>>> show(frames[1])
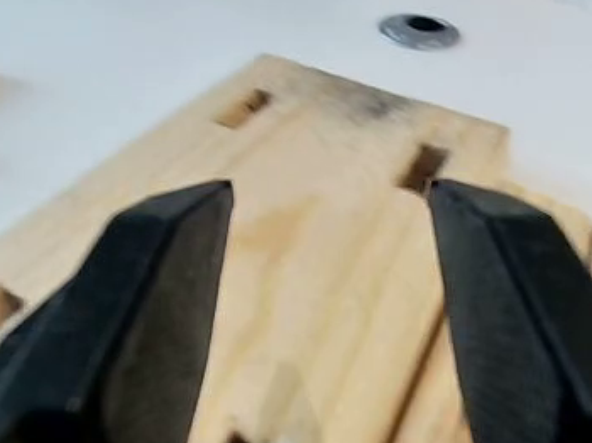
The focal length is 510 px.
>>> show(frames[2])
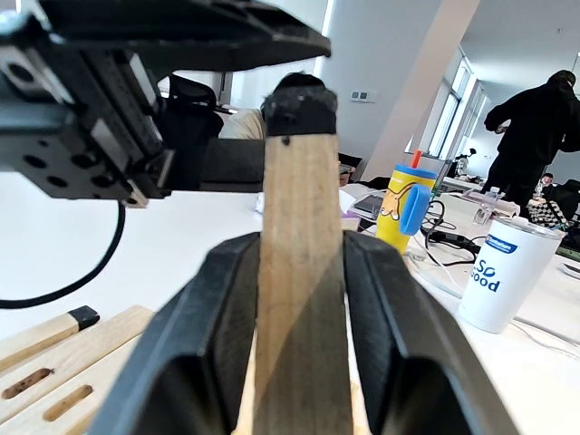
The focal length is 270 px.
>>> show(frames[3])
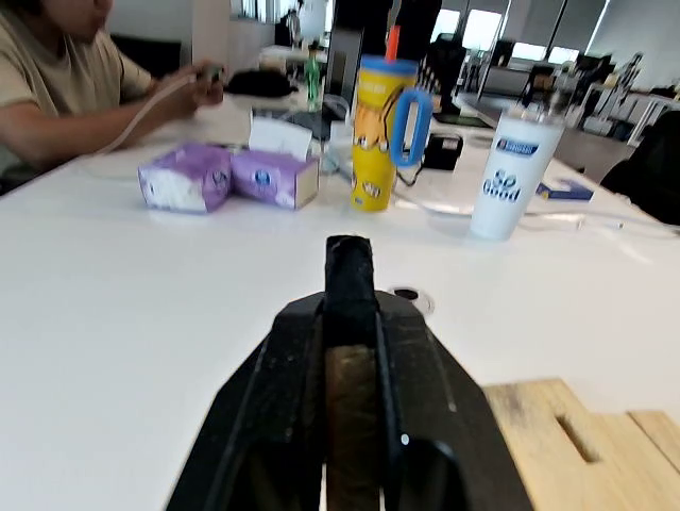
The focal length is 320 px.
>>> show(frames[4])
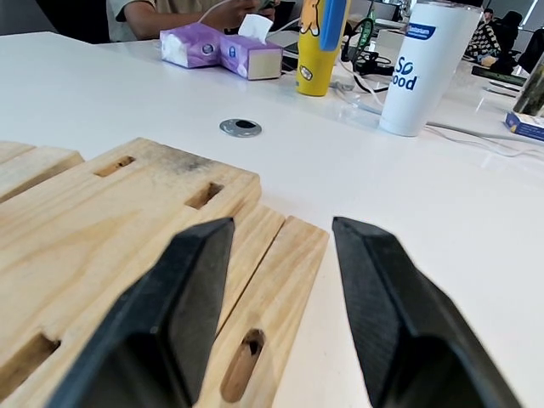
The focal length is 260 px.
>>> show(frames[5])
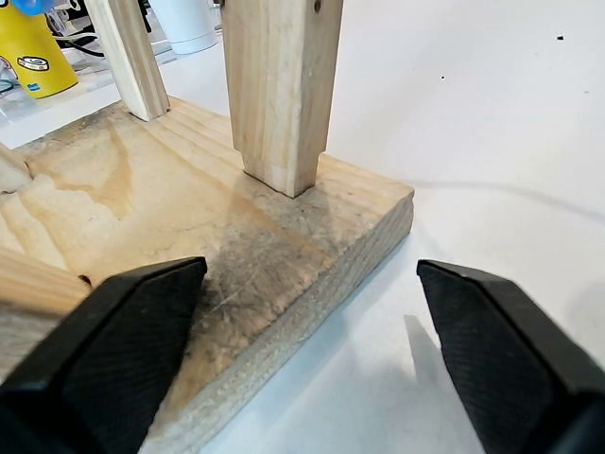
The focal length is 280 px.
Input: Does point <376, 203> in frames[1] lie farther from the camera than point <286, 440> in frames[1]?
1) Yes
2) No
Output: 1
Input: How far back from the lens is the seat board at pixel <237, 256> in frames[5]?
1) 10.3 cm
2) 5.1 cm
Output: 1
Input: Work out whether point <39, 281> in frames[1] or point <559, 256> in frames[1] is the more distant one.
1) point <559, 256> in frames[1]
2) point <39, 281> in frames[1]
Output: 2
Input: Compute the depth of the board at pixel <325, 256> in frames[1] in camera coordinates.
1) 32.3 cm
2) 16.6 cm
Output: 2
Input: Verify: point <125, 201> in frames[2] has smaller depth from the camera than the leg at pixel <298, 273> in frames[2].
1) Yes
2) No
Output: 2
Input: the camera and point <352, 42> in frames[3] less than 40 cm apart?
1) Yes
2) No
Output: 2
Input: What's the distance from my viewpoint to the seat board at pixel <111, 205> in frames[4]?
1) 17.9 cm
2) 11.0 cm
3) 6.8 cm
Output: 1
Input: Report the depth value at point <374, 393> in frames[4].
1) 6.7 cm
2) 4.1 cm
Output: 1
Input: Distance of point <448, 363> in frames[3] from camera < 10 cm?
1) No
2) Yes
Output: 2
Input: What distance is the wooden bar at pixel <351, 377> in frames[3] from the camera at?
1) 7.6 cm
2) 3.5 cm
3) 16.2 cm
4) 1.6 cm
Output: 1
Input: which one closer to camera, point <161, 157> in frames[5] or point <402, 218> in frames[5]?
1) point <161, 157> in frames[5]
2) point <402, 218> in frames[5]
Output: 2
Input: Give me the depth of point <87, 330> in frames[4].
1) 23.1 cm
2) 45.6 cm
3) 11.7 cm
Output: 3
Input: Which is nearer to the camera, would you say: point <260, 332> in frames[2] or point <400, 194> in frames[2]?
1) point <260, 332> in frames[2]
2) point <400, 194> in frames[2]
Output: 1
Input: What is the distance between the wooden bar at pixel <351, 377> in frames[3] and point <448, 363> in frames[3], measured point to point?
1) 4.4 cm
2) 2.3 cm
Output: 2
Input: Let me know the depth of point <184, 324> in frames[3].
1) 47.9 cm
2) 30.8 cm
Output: 2
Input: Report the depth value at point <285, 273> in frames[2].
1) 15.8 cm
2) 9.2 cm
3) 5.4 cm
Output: 2
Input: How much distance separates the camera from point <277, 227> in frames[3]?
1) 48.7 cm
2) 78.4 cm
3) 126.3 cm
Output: 1
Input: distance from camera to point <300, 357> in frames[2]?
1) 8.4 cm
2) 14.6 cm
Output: 1
